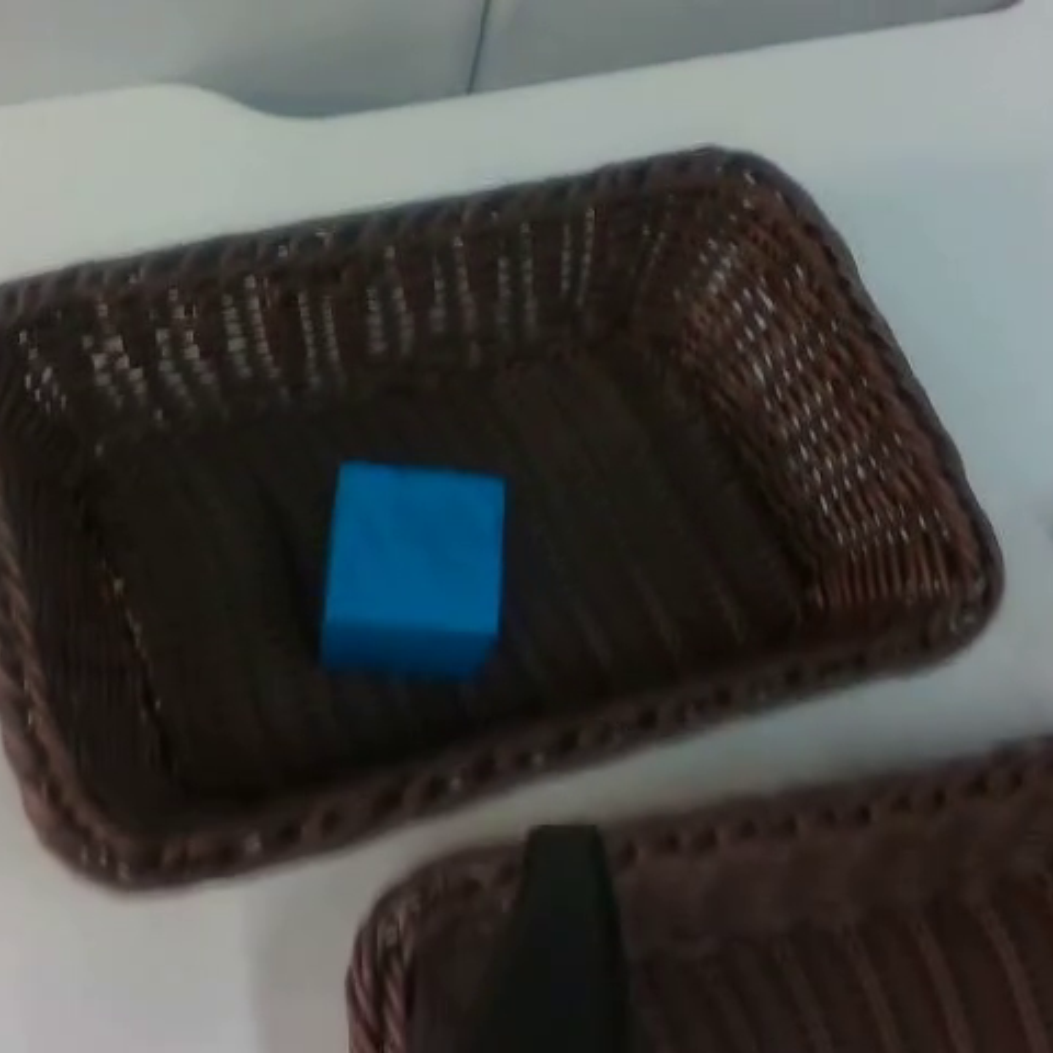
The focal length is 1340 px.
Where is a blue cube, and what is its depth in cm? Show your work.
Position in the image: (417, 531)
Edges: (405, 674), (424, 471)
Span in pixels = sqrt((424 - 405)^2 + (674 - 471)^2) = 204 px
Real span ≈ 6.4 cm
Depth = focal length * real span / span in pixels = 1340 * 6.4 / 204 = 42.0 cm
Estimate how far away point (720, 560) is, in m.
0.459
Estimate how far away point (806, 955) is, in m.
0.408
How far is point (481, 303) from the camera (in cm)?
46.0
